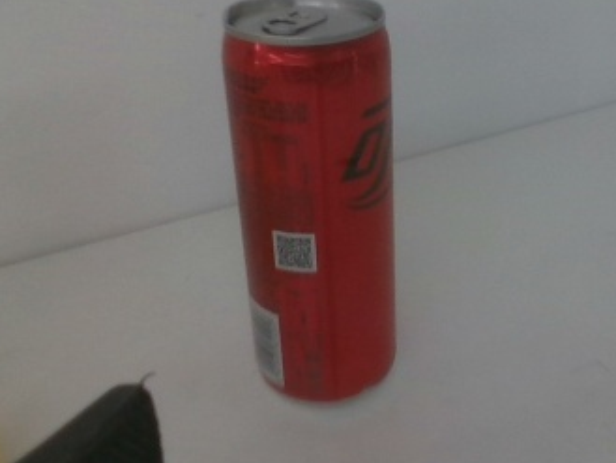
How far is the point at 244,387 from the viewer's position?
350 millimetres

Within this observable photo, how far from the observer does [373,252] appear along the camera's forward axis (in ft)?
0.979

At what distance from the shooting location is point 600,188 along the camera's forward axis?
46.4 cm

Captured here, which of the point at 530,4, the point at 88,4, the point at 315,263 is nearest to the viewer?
the point at 315,263

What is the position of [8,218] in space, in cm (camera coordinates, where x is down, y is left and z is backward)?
(-0.7, 15.2, -45.4)

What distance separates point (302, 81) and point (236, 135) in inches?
1.41

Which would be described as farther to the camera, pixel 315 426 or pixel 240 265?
pixel 240 265

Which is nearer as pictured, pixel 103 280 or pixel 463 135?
pixel 103 280

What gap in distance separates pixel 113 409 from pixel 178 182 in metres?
0.378

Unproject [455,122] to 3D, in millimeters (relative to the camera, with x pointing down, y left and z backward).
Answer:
(-69, -94, -533)

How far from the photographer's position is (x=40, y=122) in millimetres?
437

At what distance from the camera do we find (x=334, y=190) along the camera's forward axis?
0.276 meters

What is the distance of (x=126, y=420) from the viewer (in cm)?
10.6

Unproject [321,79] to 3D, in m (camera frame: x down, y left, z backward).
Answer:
(-0.045, -0.004, -0.254)

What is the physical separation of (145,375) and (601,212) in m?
0.248

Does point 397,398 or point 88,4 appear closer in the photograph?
point 397,398

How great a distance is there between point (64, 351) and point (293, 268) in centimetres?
14.0

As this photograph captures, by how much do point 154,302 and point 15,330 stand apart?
0.061m

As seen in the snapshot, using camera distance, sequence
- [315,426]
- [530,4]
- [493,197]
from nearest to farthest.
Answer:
[315,426] → [493,197] → [530,4]

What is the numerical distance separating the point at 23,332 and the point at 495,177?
0.263 metres

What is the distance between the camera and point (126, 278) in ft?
1.411

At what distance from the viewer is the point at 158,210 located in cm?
48.3

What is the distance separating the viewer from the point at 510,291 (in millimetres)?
388
